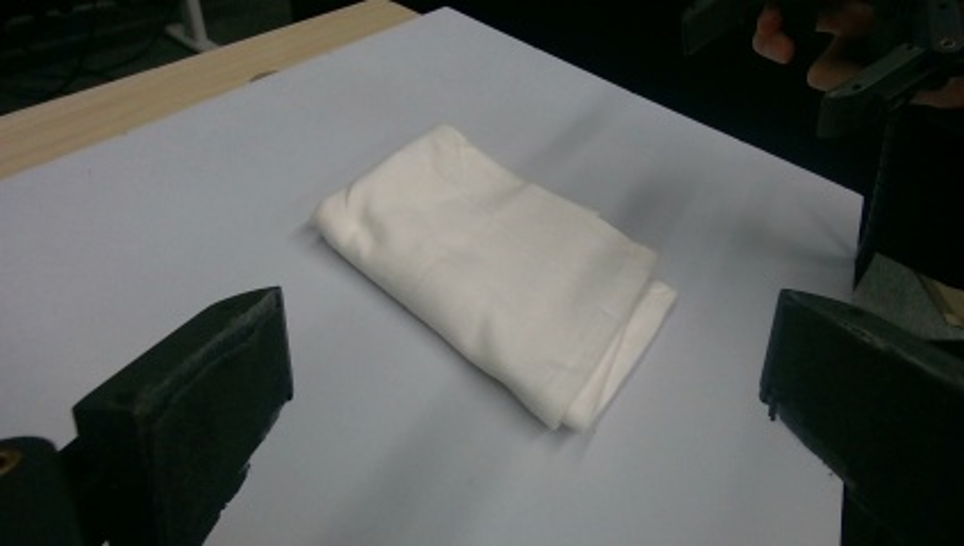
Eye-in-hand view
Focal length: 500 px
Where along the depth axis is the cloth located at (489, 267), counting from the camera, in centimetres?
About 29.5 cm from the camera.
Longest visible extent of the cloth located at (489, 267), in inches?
7.3 in or so.
